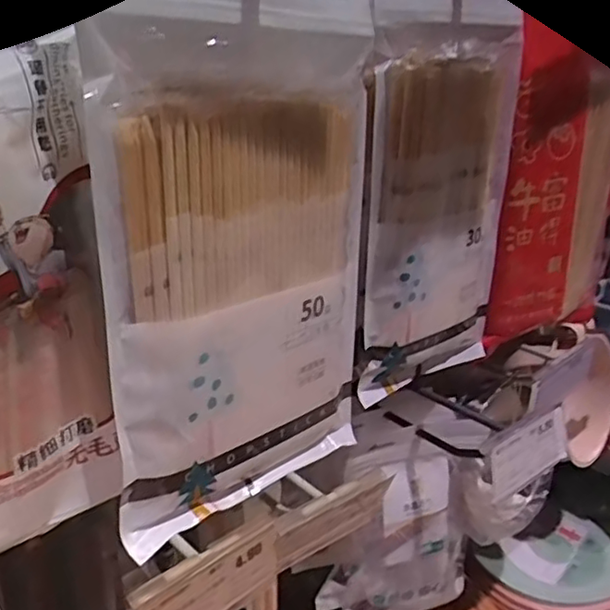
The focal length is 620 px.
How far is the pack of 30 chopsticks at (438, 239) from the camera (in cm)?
42.8
